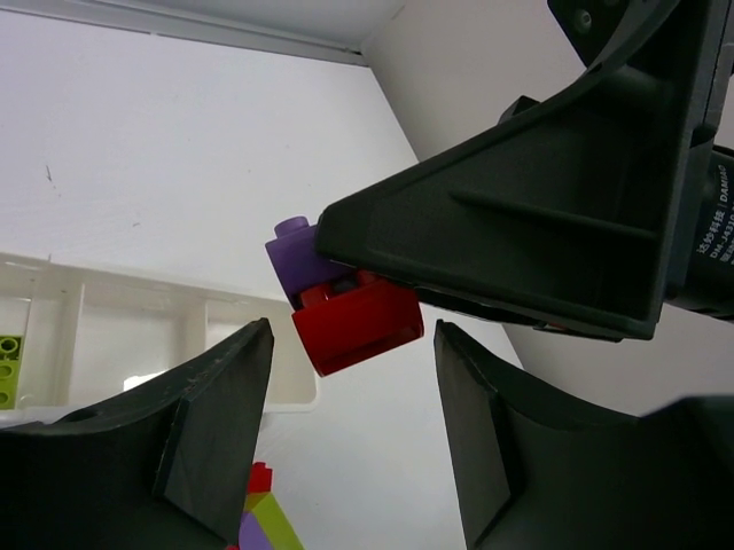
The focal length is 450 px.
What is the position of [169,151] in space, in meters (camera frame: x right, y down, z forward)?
(-0.195, -0.120, 0.432)

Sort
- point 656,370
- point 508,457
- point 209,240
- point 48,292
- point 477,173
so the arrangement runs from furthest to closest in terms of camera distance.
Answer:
point 656,370
point 209,240
point 48,292
point 477,173
point 508,457

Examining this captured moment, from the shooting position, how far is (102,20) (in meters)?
0.43

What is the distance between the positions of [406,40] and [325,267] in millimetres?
789

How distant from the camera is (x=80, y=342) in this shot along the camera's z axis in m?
0.32

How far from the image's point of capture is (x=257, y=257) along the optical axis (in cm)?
45.8

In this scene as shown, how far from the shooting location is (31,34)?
381 mm

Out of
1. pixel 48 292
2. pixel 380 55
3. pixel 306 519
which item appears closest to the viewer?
pixel 48 292

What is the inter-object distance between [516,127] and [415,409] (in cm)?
46.9

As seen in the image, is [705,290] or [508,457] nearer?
[508,457]

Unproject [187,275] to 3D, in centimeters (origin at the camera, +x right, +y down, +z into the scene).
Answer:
(-16.3, 0.0, 39.8)

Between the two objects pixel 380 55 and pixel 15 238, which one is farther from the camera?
pixel 380 55

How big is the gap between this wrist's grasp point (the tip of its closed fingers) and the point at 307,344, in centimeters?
3.5

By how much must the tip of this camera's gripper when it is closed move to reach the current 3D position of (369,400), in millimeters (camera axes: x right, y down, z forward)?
(5, 118, 342)

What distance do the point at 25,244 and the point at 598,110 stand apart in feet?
1.21

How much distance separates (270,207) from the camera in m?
0.50

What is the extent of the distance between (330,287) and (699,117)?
0.326ft

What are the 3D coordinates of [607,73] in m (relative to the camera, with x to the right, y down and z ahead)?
(0.059, -0.050, 0.110)

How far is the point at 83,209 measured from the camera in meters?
0.36

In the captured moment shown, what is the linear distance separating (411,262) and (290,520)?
13.86 inches

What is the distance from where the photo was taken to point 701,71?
0.11 metres

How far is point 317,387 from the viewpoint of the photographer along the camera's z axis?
1.238 ft

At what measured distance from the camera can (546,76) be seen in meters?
0.68

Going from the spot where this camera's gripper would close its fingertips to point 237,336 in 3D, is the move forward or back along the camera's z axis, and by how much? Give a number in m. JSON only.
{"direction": "back", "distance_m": 0.019}

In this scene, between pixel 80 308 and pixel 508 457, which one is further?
pixel 80 308

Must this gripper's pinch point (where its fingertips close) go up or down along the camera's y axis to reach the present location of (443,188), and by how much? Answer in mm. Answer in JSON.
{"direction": "up", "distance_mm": 40}

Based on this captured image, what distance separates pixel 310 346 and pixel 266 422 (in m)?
0.31
